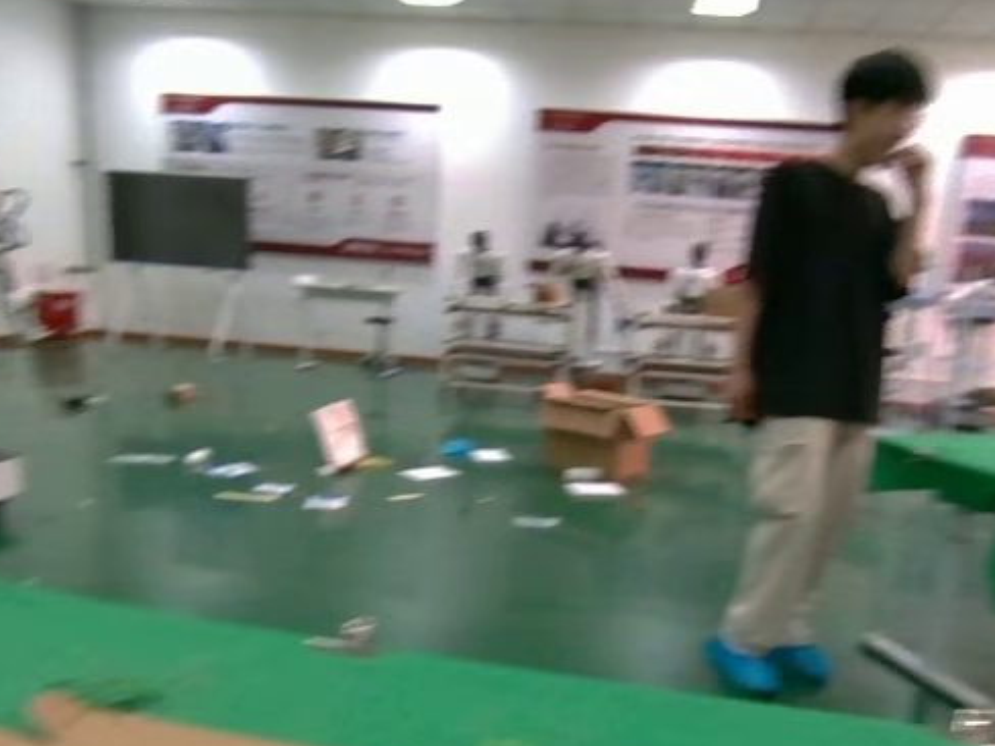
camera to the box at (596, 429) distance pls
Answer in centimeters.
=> It's about 433.8 cm away.
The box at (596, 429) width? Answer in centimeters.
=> Looks like 39.9 cm.
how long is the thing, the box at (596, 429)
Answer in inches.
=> I make the box at (596, 429) about 24.1 in.
